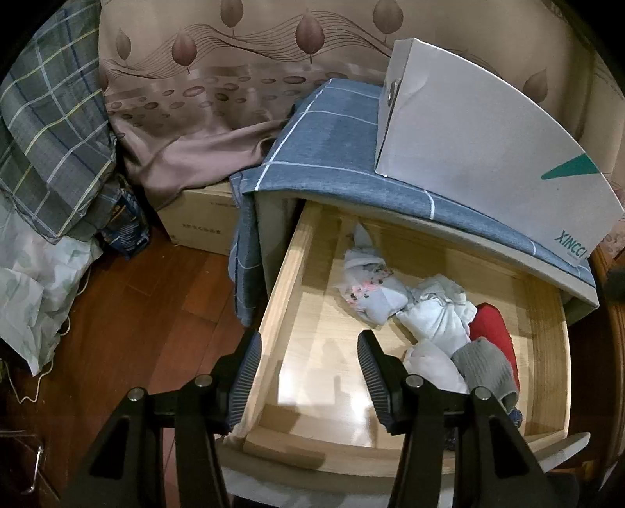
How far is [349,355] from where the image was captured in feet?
0.780

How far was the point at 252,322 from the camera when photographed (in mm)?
439

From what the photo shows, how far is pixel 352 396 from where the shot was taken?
0.214 m

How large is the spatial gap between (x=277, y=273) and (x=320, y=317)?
7.0cm

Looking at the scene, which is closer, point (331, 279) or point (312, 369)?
point (312, 369)

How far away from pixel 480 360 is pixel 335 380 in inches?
5.77

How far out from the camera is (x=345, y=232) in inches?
12.66

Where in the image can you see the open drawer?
(547, 336)

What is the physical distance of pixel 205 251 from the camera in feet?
2.191

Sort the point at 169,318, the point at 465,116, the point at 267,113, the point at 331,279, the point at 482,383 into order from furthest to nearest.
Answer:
the point at 169,318
the point at 267,113
the point at 331,279
the point at 482,383
the point at 465,116

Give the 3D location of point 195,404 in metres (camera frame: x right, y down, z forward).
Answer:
(-0.036, 0.043, 0.062)

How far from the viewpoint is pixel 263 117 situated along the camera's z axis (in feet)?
1.510

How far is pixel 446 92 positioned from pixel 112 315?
822 millimetres

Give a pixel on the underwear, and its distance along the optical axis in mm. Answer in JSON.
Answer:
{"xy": [430, 313], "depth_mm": 225}

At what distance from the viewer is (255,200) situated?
0.176m

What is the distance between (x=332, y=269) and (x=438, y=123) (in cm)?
20.3

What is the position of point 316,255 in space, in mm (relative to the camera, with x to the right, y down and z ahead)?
(10, -17, 296)

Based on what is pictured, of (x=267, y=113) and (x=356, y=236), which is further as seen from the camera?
(x=267, y=113)

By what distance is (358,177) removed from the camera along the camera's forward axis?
165 millimetres
